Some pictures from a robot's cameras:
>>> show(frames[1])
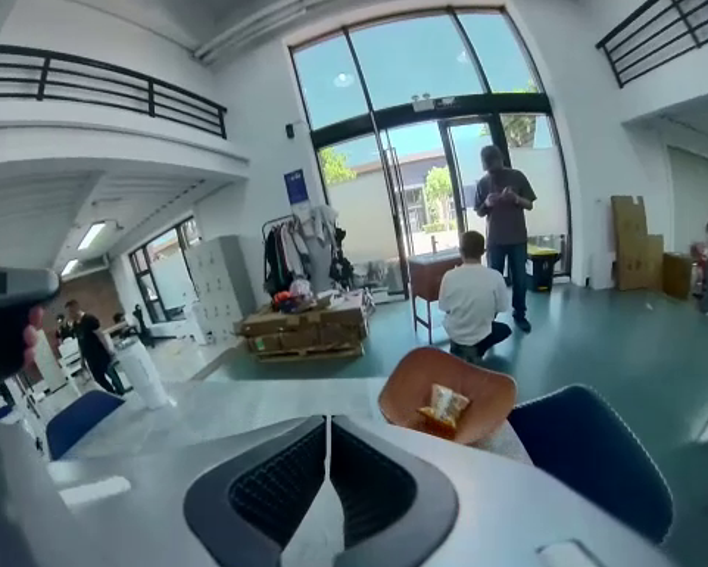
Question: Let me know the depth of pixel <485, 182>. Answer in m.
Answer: roughly 1.84m

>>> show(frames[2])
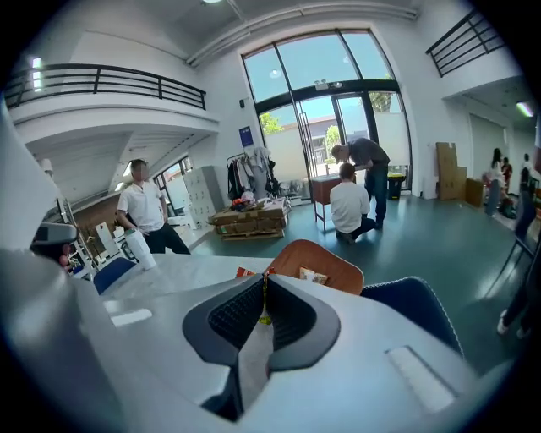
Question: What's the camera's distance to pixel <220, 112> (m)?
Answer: roughly 2.64m

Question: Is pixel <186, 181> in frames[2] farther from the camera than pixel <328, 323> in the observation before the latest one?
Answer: yes

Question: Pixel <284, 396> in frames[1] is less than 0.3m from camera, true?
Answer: no

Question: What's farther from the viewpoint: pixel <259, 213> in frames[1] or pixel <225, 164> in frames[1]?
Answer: pixel <259, 213> in frames[1]

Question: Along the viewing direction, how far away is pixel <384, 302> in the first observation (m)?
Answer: roughly 3.29m

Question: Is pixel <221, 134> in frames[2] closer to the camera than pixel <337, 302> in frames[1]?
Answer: no

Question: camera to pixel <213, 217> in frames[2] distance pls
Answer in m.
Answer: roughly 2.12m

